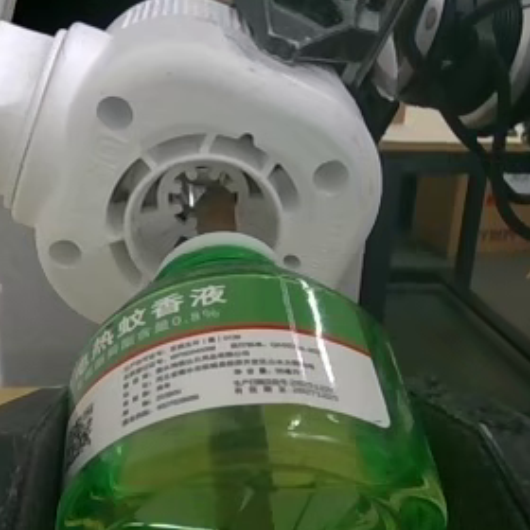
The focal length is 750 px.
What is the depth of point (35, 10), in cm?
16.7
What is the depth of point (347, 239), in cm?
12.8
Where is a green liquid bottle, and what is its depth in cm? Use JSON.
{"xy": [252, 500], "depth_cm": 7.1}
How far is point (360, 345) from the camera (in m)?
0.080
